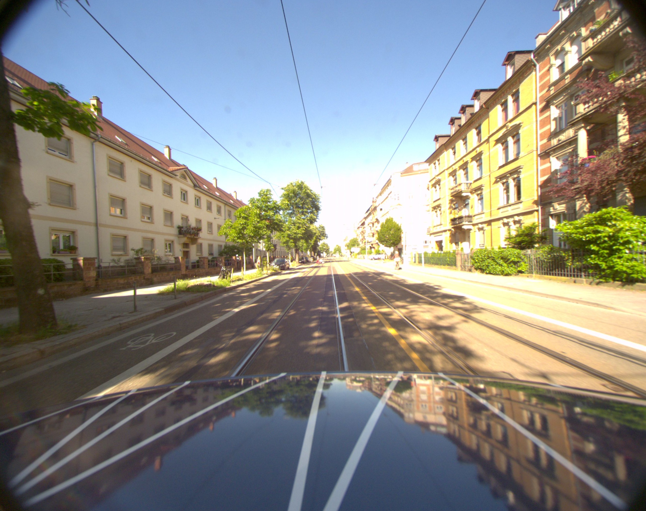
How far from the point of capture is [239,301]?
9.13 meters

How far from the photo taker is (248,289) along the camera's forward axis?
40.2ft

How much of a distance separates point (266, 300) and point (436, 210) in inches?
1251

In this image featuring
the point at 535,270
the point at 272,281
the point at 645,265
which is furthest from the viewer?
the point at 272,281

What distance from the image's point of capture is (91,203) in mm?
15547

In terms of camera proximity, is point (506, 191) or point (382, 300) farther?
point (506, 191)

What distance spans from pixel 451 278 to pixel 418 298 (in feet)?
21.9

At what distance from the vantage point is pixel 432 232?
34.4 meters

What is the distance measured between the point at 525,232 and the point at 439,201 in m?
19.8

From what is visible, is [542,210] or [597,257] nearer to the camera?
[597,257]

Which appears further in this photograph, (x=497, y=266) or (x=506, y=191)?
(x=506, y=191)

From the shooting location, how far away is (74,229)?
47.5 feet

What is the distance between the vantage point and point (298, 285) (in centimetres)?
1277

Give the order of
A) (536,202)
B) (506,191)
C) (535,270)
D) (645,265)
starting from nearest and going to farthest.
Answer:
(645,265) < (535,270) < (536,202) < (506,191)

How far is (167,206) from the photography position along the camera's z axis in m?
22.8

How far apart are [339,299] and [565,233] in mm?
8934

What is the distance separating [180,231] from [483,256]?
27.7 meters

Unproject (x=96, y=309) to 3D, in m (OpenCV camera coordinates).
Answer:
(-7.64, 1.73, 7.61)

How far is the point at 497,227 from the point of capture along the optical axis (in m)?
21.1

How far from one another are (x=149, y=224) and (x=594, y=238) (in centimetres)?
2824

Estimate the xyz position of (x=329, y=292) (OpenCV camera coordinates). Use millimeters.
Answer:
(243, 1506, 9983)

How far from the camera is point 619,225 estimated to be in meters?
7.26

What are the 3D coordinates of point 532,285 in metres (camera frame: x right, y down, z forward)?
(8.76, 1.14, 9.55)
